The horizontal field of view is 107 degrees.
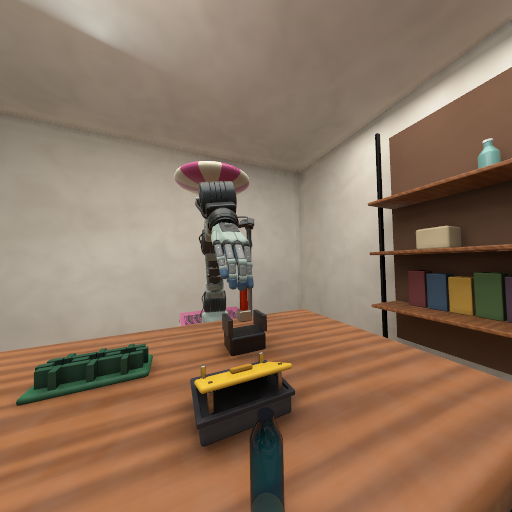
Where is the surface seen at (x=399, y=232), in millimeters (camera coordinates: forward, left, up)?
(1923, -1465, 240)

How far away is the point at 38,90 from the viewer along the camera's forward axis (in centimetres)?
176.6

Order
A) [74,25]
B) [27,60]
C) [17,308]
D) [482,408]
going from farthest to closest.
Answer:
[17,308] → [27,60] → [74,25] → [482,408]

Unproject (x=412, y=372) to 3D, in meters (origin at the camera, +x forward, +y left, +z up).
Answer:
(0.394, -0.327, -0.244)

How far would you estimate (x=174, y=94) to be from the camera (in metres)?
1.834

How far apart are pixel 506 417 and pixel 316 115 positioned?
262.4 cm

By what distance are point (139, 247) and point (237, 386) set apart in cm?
266.4

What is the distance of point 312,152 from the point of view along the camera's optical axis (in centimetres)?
286.1

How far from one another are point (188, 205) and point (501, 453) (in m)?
2.993

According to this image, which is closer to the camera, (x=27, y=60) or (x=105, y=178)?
(x=27, y=60)

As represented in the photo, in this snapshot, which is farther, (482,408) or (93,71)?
(93,71)

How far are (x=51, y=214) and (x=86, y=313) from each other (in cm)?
120.6

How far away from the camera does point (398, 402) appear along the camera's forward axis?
0.312 m

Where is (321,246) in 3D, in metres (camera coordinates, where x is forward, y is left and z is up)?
(2.999, -1.043, 0.151)

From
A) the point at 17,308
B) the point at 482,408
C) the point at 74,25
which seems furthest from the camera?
the point at 17,308

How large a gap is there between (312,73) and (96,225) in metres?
2.824

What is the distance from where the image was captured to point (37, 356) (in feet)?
1.620

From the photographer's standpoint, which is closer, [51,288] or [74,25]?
[74,25]

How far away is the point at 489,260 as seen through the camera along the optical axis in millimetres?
1374

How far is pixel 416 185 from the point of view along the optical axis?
1786mm

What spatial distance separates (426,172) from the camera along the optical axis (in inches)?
67.51

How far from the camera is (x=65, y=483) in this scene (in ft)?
0.673

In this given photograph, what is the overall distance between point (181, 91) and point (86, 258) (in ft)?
6.993
